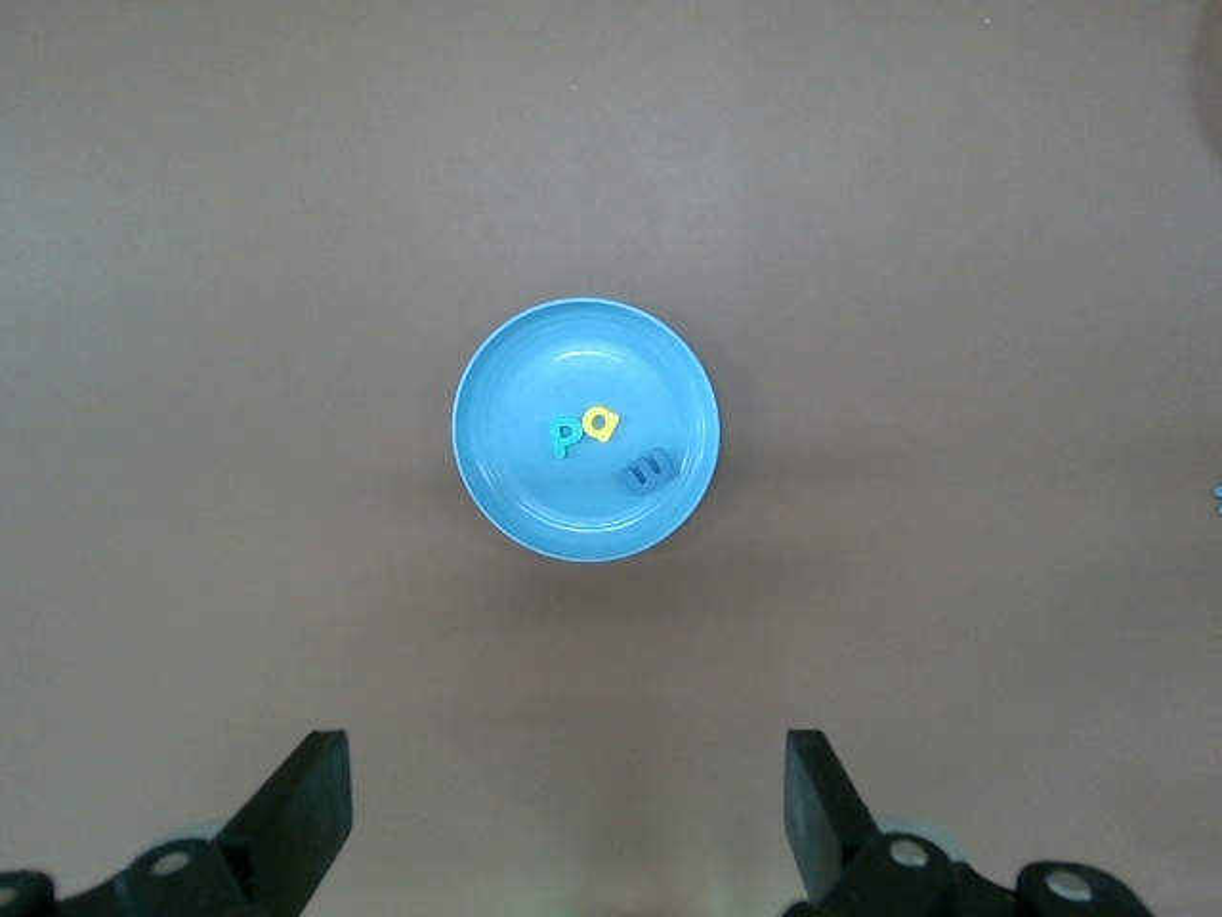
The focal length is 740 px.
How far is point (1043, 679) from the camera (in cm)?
60.2
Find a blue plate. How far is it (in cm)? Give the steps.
Pixel: (587, 428)
Edges: (453, 429), (718, 429)
Apparent span = 718 - 453 = 265 px
Actual span: about 19.6 cm
Depth = focal length * actual span / apparent span = 740 * 19.6 / 265 = 54.7 cm
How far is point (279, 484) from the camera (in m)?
0.587
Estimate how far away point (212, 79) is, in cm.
52.6
